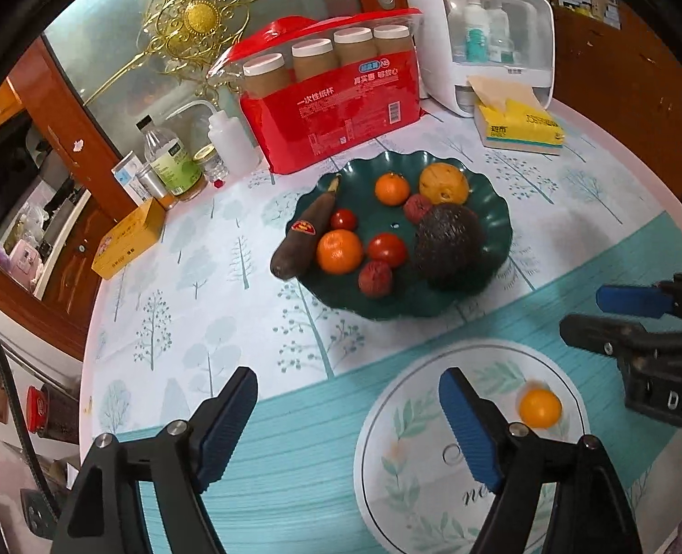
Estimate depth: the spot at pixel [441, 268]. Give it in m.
Roughly 0.226 m.
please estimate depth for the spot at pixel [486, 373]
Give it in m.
Roughly 0.198 m.
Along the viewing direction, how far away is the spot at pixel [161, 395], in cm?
Roughly 26.0 cm.
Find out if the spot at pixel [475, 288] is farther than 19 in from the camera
Nope.
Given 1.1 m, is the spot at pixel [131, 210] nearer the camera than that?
Yep.
